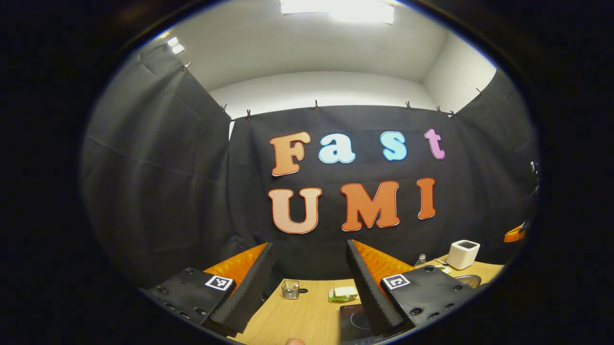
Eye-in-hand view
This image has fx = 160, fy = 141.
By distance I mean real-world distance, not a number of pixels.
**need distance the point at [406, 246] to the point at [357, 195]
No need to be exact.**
Approx. 55 cm

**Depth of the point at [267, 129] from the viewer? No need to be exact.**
Approx. 101 cm

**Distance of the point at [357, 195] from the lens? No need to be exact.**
Approx. 83 cm

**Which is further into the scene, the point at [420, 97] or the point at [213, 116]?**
The point at [420, 97]

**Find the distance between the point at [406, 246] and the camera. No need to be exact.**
Approx. 73 cm

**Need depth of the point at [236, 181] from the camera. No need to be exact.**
Approx. 90 cm

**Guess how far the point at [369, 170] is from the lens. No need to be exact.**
Approx. 85 cm

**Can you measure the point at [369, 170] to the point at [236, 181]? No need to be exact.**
Approx. 82 cm

